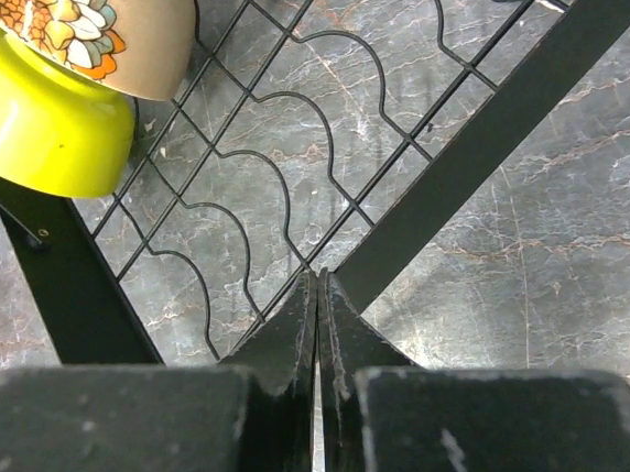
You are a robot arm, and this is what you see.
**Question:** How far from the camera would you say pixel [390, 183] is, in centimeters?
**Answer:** 22.4 centimeters

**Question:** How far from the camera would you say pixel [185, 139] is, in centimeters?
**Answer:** 29.9 centimeters

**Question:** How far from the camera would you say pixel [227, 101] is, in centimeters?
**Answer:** 28.4 centimeters

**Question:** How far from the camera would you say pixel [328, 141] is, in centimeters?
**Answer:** 24.4 centimeters

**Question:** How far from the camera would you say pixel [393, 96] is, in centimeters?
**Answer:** 22.7 centimeters

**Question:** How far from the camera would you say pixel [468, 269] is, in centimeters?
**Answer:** 20.1 centimeters

